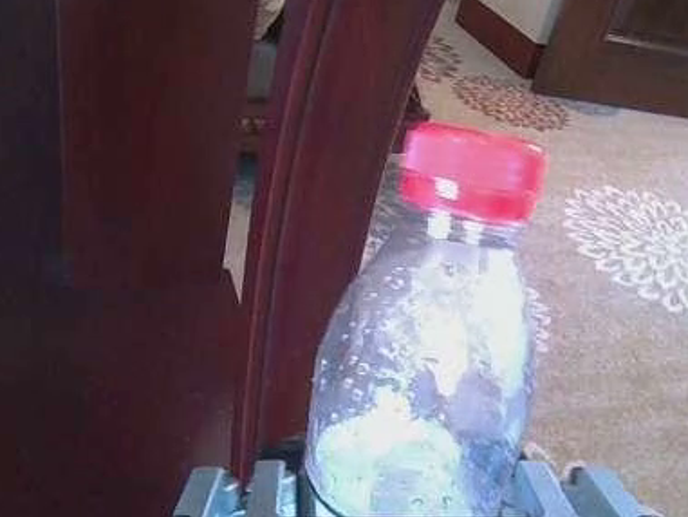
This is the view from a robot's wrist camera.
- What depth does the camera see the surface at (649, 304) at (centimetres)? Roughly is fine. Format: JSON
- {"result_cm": 114}
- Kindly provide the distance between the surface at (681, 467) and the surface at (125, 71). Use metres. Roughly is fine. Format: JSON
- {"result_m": 0.78}
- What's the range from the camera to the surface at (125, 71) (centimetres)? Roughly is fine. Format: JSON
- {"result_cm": 68}
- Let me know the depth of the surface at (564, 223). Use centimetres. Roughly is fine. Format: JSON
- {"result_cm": 130}
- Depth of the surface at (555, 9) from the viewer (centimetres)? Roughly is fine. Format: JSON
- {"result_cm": 180}
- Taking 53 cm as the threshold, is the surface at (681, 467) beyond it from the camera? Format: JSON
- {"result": true}
